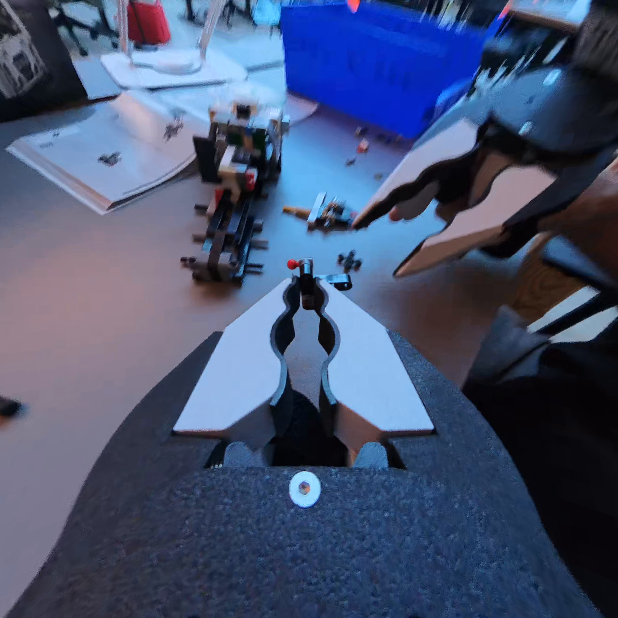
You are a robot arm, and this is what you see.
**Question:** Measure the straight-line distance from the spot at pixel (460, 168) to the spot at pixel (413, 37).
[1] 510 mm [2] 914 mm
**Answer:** 1

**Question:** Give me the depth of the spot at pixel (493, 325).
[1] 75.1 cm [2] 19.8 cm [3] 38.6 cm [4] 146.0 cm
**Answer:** 3

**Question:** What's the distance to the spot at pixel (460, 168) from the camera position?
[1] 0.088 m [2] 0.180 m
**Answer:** 2

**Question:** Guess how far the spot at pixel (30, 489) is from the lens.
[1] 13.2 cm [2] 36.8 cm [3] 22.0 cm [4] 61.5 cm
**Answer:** 1

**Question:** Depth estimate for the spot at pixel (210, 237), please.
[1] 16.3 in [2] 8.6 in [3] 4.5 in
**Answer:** 2

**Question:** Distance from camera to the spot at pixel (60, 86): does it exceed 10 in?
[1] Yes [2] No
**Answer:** 1

